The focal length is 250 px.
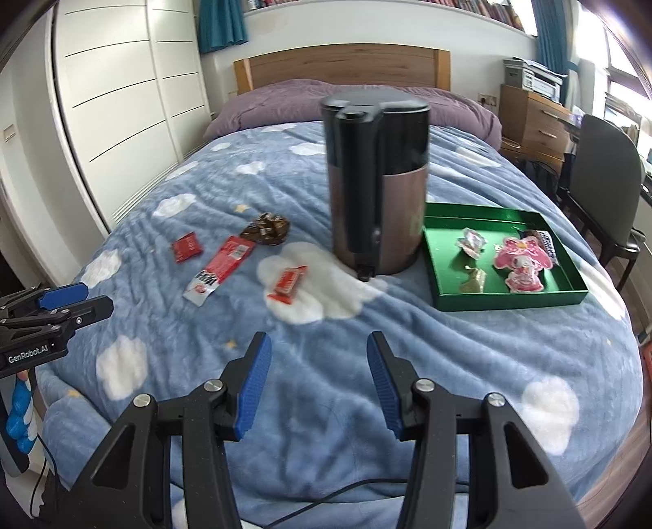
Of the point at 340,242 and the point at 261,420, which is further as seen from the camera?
the point at 340,242

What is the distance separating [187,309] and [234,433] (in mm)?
324

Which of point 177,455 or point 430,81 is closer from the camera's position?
point 177,455

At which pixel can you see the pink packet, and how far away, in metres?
(522, 265), 0.285 metres

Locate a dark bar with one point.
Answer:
[544,240]

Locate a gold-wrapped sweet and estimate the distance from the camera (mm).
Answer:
[475, 281], 289 mm

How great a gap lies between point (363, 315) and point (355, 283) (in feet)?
0.155

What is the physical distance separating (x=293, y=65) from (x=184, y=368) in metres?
1.891

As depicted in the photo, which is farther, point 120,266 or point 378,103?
point 120,266

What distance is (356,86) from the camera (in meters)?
1.118

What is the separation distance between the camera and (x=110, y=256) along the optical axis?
48.3 cm

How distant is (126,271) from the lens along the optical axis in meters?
0.424

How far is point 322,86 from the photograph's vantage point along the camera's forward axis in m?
1.201

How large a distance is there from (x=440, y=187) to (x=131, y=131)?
1402 millimetres

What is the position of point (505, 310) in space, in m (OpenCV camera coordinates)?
(0.258, 0.052, 0.272)

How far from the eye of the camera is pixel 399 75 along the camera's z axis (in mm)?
1248

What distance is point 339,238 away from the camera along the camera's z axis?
14.17 inches

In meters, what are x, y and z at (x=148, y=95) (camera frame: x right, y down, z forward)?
(-0.951, -0.995, 0.887)

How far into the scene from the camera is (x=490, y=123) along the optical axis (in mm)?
910

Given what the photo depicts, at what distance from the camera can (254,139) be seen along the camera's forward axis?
940 mm

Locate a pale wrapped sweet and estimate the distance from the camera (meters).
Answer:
(472, 242), 0.339 meters
